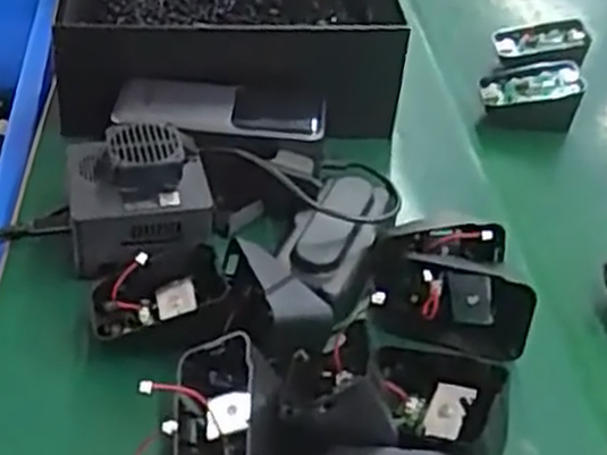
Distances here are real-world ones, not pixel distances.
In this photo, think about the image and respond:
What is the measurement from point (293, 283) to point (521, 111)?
0.284m

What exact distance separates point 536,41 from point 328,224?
33.0cm

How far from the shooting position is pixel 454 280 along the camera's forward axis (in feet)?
1.534

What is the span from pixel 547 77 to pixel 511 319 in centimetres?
26.5

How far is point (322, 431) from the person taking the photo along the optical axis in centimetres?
37.8

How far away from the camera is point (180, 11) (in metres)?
0.682

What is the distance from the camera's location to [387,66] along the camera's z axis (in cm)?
58.2

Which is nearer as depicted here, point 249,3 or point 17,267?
point 17,267

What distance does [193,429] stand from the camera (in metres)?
0.405

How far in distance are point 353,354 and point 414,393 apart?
33 millimetres

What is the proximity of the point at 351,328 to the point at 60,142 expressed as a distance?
25.3 centimetres

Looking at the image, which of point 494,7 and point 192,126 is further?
point 494,7

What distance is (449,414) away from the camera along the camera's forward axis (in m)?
0.417

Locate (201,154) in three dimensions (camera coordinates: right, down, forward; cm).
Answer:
(-6.0, -4.2, 51.2)

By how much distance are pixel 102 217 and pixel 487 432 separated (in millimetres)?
216

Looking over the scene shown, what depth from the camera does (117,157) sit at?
1.577ft

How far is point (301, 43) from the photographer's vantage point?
0.564m

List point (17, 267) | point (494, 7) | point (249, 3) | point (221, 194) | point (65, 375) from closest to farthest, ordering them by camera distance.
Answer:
point (65, 375) < point (17, 267) < point (221, 194) < point (249, 3) < point (494, 7)

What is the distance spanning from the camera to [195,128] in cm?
52.9

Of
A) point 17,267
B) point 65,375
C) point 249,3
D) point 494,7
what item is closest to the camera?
point 65,375

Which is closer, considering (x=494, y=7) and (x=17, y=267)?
(x=17, y=267)

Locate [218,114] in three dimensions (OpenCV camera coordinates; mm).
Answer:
(-52, -69, 534)

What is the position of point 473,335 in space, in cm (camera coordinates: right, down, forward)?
(8.6, 5.4, 47.6)
